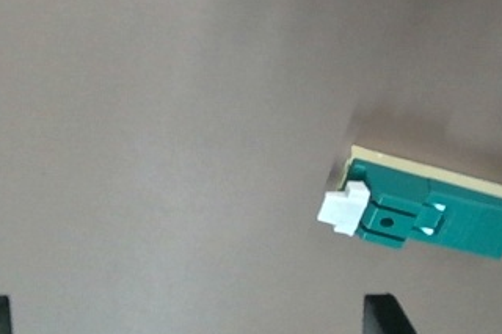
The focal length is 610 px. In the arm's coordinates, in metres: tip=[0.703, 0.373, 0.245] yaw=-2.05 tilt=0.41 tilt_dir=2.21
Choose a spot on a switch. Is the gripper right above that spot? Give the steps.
Switch: at (424, 214)
Going straight down, the gripper lands at: (277, 6)
Error right in the picture ≈ 0.105 m
Error up in the picture ≈ -0.128 m
Picture right, in the arm's axes = (cos(yaw), sin(yaw)) = (cos(-2.05), sin(-2.05)) = (-0.461, -0.887)
Picture up, in the arm's axes = (-sin(yaw), cos(yaw)) = (0.887, -0.461)
Move = error right * picture right + error up * picture up = 0.105 * (-0.461, -0.887) + (-0.128) * (0.887, -0.461) = (-0.162, -0.034) m
Goal = tip + move = (0.703, 0.373) + (-0.162, -0.034) = (0.541, 0.339) m
Distance to move = sqrt((-0.162)^2 + (-0.034)^2) = 0.166 m
Lined up (within 0.02 m)? 0.166 >= 0.02, so no
